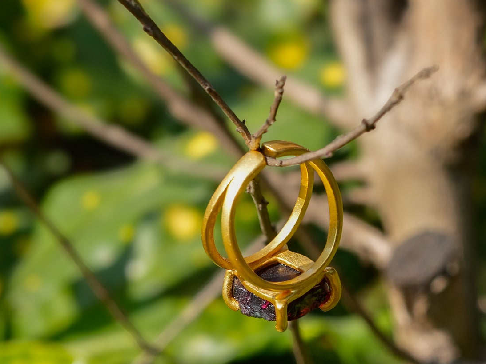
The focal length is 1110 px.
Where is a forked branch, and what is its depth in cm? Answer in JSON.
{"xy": [360, 127], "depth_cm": 14.9}
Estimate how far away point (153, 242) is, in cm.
31.2
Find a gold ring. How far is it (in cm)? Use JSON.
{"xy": [281, 238], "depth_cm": 16.7}
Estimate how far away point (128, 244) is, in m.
0.313
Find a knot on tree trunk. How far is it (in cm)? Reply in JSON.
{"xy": [425, 262], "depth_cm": 21.9}
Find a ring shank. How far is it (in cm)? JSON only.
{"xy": [246, 266], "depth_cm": 15.8}
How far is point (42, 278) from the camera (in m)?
0.311
